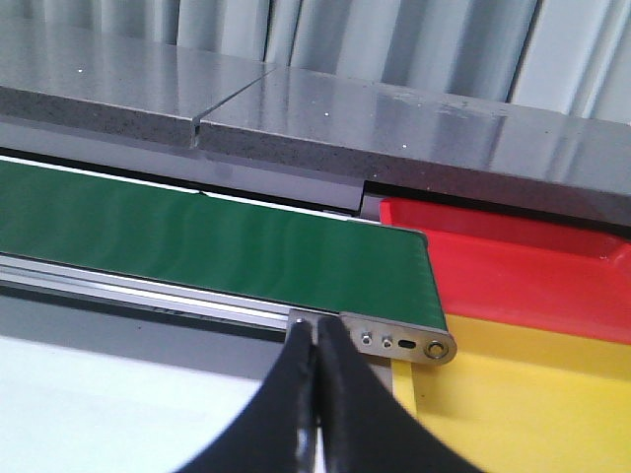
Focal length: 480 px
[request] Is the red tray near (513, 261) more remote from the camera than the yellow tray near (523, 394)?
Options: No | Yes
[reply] Yes
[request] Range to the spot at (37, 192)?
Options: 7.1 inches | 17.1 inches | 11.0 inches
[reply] 17.1 inches
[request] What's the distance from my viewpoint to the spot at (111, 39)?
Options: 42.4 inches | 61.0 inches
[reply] 42.4 inches
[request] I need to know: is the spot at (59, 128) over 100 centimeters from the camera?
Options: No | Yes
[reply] No
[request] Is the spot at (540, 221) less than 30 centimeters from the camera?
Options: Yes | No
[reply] No
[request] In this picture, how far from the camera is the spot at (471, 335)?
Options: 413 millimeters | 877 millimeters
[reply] 413 millimeters
